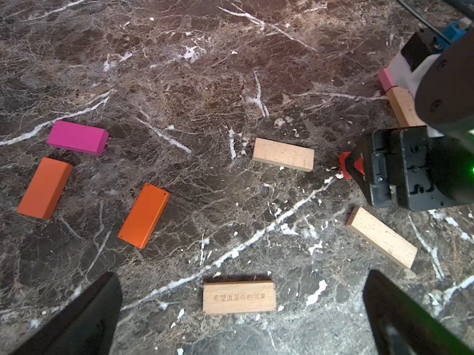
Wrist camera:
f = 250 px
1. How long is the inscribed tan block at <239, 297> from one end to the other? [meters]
I make the inscribed tan block at <239, 297> about 0.074 m.
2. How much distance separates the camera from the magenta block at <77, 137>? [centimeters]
It's about 30.0 cm away.
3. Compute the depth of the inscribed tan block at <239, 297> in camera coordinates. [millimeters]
Roughly 256 mm.
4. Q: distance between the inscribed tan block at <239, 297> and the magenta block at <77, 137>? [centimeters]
Roughly 25.1 cm.
